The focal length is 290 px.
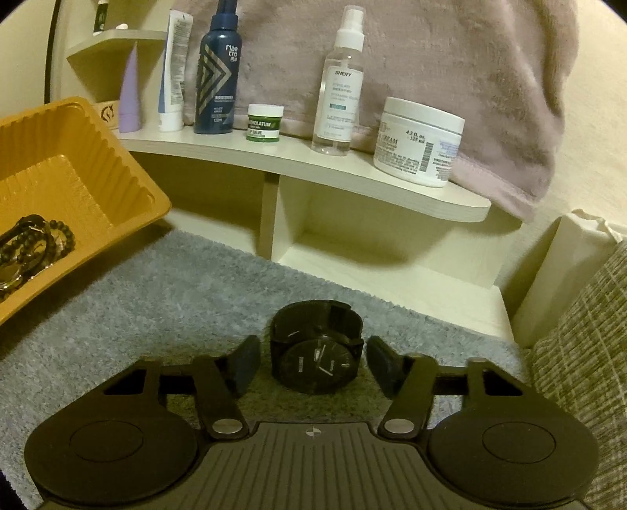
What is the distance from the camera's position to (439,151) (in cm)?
17.1

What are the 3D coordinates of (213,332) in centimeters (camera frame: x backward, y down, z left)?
(-17.8, 3.9, 6.2)

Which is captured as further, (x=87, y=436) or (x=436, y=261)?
(x=436, y=261)

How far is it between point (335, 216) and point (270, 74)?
0.16 metres

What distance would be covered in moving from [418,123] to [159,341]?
0.22 meters

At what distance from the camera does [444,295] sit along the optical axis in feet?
0.84

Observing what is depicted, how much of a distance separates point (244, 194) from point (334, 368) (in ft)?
0.76

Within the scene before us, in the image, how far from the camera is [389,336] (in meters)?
0.20

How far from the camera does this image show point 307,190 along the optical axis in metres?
0.28

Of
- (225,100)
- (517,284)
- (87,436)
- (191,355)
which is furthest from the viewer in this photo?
(517,284)

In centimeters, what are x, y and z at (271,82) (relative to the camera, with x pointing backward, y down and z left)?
(-23.3, -17.8, 3.6)

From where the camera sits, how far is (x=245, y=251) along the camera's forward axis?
270mm

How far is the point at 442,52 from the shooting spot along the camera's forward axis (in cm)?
17.0

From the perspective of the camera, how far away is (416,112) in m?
0.16

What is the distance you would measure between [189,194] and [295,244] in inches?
6.22

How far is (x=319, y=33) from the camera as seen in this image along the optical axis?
0.19m

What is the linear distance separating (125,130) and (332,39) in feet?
0.81

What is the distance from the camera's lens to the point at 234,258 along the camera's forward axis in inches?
9.49

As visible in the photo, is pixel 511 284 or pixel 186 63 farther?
pixel 511 284

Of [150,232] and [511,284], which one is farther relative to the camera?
[511,284]

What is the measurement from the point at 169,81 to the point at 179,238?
16.2 centimetres

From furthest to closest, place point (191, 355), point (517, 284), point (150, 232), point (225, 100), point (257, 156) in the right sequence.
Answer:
1. point (517, 284)
2. point (150, 232)
3. point (225, 100)
4. point (257, 156)
5. point (191, 355)

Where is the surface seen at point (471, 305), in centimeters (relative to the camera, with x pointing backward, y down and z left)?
(-25.1, 3.2, -15.6)
